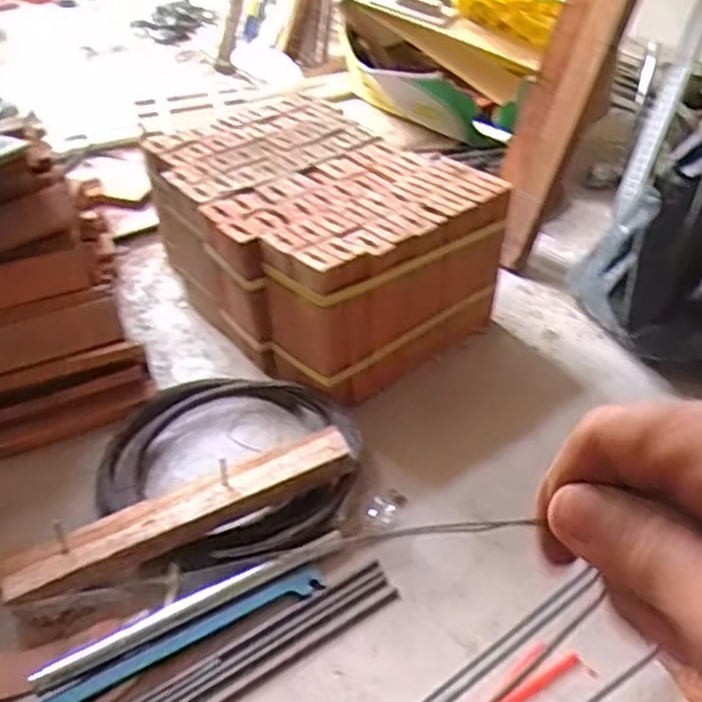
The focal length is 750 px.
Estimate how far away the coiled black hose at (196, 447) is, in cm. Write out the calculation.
Edge pixels: (96, 475), (358, 475)
Real size ≈ 35.8 cm
Size in the image = 358 − 96 = 262 px
Depth = focal length × real size ÷ size in the image = 750 × 35.8 ÷ 262 = 102.5 cm
